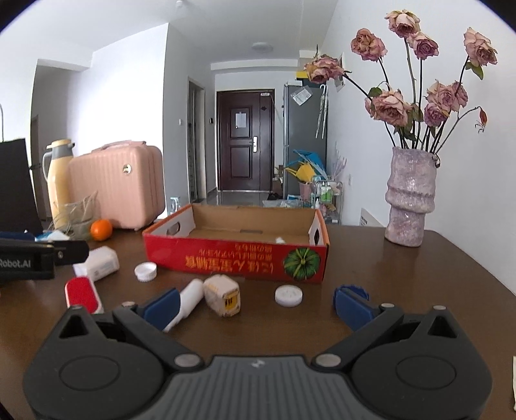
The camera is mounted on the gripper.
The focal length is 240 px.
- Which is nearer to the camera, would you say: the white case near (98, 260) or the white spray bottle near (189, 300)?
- The white spray bottle sits closer.
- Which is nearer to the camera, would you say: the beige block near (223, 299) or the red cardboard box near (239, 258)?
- The beige block sits closer.
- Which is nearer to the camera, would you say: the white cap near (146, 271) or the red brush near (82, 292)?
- The red brush sits closer.
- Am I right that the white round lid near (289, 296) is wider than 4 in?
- No.
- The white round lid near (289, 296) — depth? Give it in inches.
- 13.4 in.
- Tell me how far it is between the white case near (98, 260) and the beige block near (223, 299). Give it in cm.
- The distance is about 26.2 cm.
